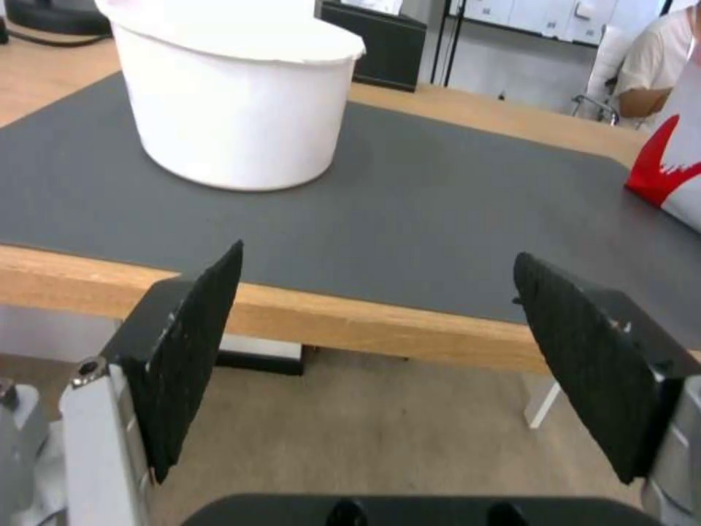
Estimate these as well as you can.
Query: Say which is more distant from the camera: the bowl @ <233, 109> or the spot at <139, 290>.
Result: bowl @ <233, 109>
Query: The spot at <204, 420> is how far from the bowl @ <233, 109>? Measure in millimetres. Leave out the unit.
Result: 930
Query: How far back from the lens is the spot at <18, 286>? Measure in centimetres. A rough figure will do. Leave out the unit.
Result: 22
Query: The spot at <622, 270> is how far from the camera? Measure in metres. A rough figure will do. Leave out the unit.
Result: 0.34
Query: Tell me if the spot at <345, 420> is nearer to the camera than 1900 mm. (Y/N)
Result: Y
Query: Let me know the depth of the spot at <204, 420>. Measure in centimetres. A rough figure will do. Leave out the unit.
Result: 102
